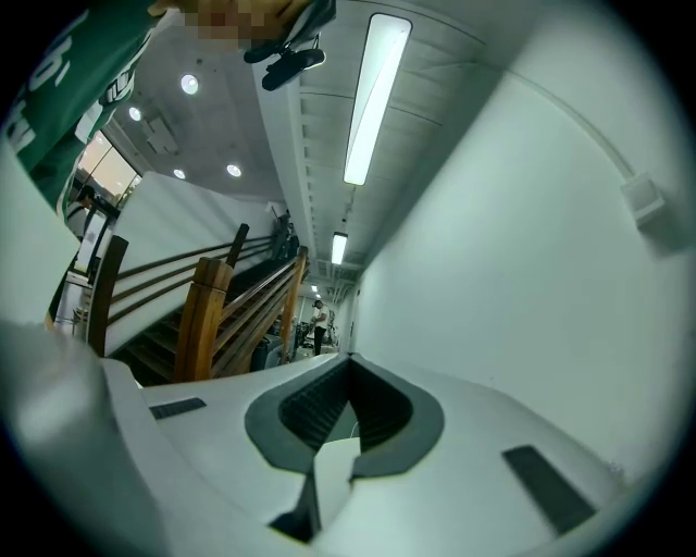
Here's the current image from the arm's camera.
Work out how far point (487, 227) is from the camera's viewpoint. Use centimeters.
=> About 52.9 centimeters.
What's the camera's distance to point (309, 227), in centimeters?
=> About 251.7 centimeters.
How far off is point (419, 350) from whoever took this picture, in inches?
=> About 35.1 inches.
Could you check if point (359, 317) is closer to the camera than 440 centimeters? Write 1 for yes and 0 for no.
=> 1
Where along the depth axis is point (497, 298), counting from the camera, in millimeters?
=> About 448 millimeters.
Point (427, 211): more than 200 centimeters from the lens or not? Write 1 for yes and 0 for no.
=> 0
